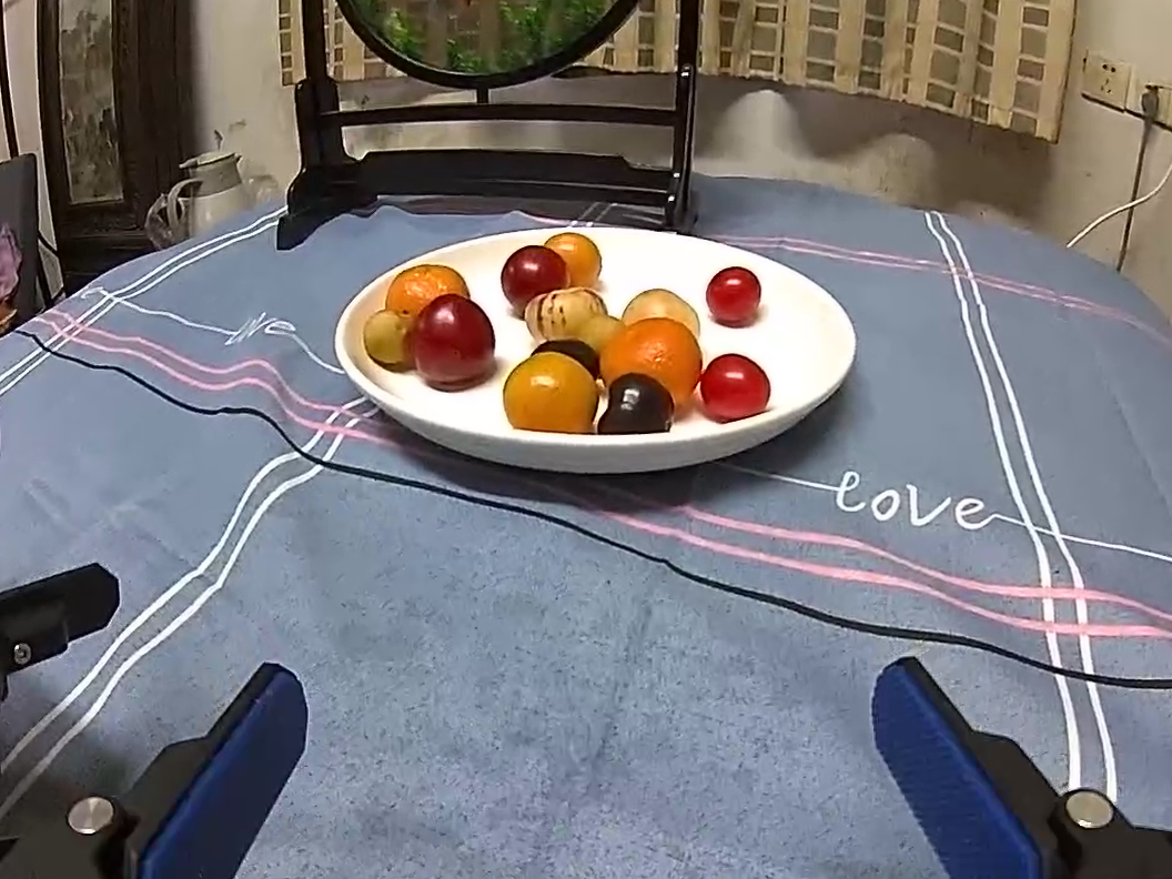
If a vertical line is drawn on the image halfway between the red fruit seen at (451, 336) and the small red tomato seen at (735, 386), is the red fruit seen at (451, 336) to its left or right?

left

To wedge a folded napkin into the gap between the red fruit seen at (451, 336) and the small red tomato seen at (735, 386), which side of the red fruit seen at (451, 336) should it go against, from the camera's view: left or right?

right

Which way should the camera pan to push the white plate seen at (802, 336) further from the centre of the view, left or right?

left

